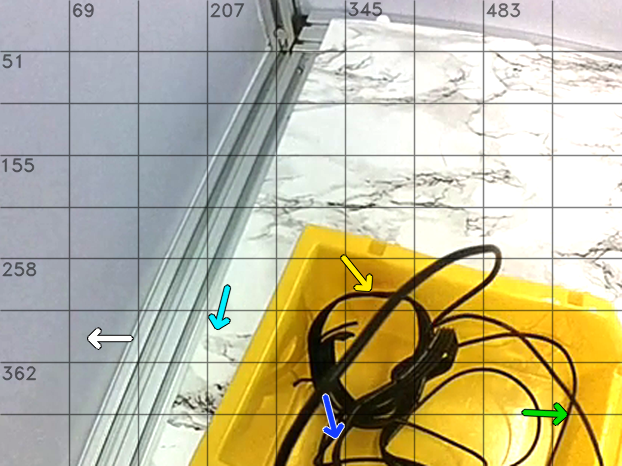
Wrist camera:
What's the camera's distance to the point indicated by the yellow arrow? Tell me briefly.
The point indicated by the yellow arrow sits about 232 millimeters away.

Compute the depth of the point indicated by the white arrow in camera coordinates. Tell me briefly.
Roughly 293 millimeters.

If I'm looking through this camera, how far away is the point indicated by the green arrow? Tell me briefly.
It's about 227 millimeters away.

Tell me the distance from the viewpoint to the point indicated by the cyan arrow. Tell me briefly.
Maybe 289 millimeters.

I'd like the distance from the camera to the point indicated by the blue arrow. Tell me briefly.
Depth: 236 millimeters.

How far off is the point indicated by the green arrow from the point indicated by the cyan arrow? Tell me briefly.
201 millimeters or so.

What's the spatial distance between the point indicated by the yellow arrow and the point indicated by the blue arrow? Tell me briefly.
~76 millimeters

